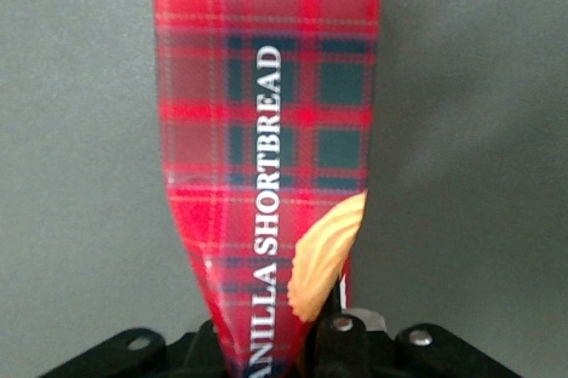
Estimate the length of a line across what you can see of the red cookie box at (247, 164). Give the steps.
Physical size ≈ 3.5 cm
Edges: (162, 164), (366, 164)
Size in pixels = 366 − 162 = 204 px
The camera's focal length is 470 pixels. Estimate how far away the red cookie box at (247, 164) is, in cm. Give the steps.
Distance from the camera = focal length × physical size ÷ size in pixels = 470 × 3.5 ÷ 204 = 8.1 cm
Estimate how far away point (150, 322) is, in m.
0.210
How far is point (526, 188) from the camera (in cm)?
19.3
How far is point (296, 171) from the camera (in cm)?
8.2
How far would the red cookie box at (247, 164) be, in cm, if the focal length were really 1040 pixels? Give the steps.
Distance from the camera = focal length × physical size ÷ size in pixels = 1040 × 3.5 ÷ 204 = 17.8 cm
